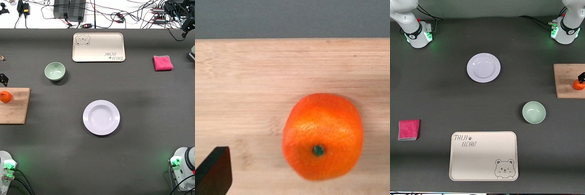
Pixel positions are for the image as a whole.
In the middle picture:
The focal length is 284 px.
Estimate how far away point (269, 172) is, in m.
0.281
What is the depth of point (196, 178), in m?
0.117
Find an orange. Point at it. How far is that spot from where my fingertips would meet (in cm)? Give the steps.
Where the fingertips would meet: at (314, 164), depth ≈ 16.4 cm
Orange: at (322, 136), depth ≈ 21.3 cm
Ahead = object depth - fingertip depth = 21.3 - 16.4 = 4.9 cm
Right of the fingertips ≈ 0.3 cm
Down from the fingertips ≈ -0.3 cm
Straight-line distance = √(ahead² + right² + down²) = √(4.9² + 0.3² + (-0.3)²) = 4.9 cm
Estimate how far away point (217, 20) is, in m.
0.268
